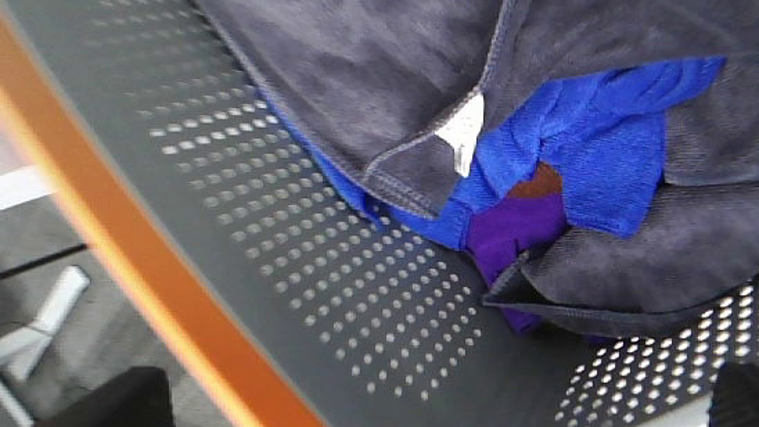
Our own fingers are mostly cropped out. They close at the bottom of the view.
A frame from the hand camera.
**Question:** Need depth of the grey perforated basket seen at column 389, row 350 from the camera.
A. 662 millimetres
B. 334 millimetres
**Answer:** B. 334 millimetres

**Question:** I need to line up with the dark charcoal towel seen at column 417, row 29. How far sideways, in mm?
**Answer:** 7 millimetres to the left

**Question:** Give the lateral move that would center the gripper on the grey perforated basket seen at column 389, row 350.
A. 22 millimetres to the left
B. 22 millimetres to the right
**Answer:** A. 22 millimetres to the left

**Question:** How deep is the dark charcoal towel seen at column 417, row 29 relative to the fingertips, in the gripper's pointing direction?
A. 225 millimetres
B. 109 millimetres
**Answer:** A. 225 millimetres

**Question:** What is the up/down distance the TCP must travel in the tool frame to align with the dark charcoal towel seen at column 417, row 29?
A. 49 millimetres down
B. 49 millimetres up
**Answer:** B. 49 millimetres up

